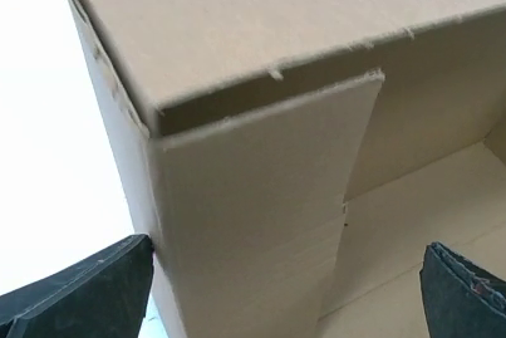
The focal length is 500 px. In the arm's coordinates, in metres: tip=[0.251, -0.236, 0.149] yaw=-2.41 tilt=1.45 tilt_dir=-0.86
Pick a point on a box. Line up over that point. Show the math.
Box: pixel (327, 106)
Going straight down, the gripper lands at: (265, 305)
Error right in the image ≈ 0.003 m
Error up in the image ≈ 0.018 m
Image right, in the arm's axes = (cos(yaw), sin(yaw)) = (cos(-2.41), sin(-2.41)) = (-0.744, -0.668)
Image up, in the arm's axes = (-sin(yaw), cos(yaw)) = (0.668, -0.744)
Move = error right * image right + error up * image up = 0.003 * (-0.744, -0.668) + 0.018 * (0.668, -0.744) = (0.010, -0.015) m
New position = tip + move = (0.251, -0.236) + (0.010, -0.015) = (0.261, -0.251) m
Length of the move = sqrt(0.010^2 + (-0.015)^2) = 0.018 m
Lined up before the move (within 0.02 m)? 0.018 < 0.02, so yes
